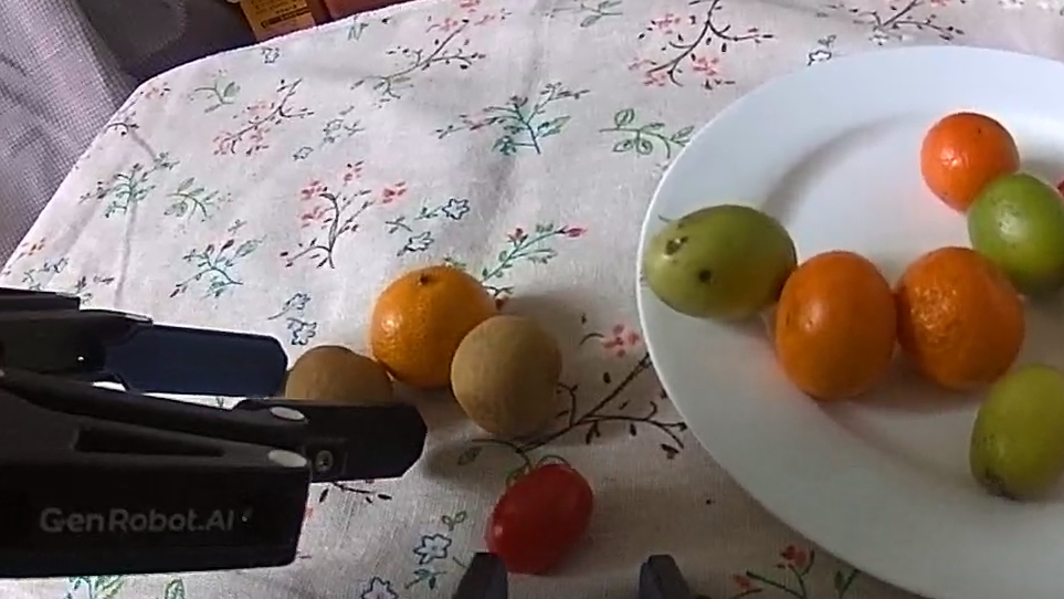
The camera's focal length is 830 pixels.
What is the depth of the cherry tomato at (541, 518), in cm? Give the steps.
Real size ≈ 2.0 cm
Edge pixels: (509, 486), (573, 551)
Apparent size = √((573 − 509)² + (551 − 486)²) = 91 px
Depth = focal length × real size / apparent size = 830 × 2.0 / 91 = 18.2 cm
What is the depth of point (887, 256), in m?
0.21
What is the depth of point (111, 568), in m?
0.12
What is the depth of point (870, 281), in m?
0.17
